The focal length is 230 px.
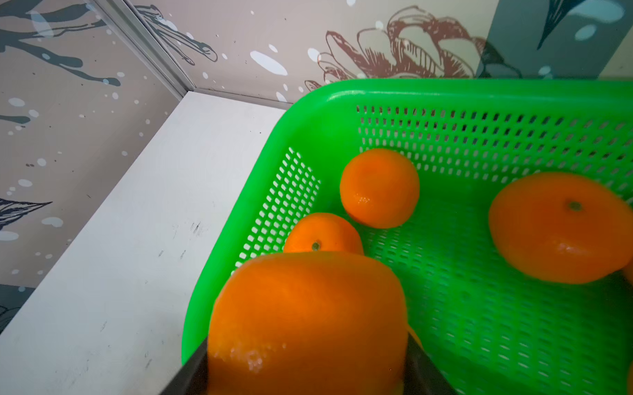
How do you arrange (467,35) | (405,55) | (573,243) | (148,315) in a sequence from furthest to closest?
(148,315) > (405,55) > (467,35) > (573,243)

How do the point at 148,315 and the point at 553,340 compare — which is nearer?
the point at 553,340

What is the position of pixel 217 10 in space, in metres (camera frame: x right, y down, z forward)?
(-0.140, -0.248, 0.323)

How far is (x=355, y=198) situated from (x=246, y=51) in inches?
11.85

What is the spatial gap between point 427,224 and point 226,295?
216 millimetres

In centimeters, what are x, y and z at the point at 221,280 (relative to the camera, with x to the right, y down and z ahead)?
(-7.4, 6.0, 18.0)

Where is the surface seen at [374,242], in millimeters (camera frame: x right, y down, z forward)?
(59, 43, 244)

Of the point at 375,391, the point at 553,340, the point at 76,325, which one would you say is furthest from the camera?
the point at 76,325

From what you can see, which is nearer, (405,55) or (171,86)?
(405,55)

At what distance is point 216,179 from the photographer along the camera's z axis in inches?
13.96

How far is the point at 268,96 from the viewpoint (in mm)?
430

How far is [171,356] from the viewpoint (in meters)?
0.258

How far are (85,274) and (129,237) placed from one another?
84 millimetres

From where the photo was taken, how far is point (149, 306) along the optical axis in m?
0.293

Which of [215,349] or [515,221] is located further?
[515,221]

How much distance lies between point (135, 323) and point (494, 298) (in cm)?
39.5

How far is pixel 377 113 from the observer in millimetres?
223

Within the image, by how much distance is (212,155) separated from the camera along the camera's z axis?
379 millimetres

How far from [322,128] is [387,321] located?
0.653 feet

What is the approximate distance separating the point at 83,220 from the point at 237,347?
58.5 cm

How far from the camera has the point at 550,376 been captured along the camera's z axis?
0.171m

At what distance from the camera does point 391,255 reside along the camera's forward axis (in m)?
0.233

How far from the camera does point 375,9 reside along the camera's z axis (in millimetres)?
237
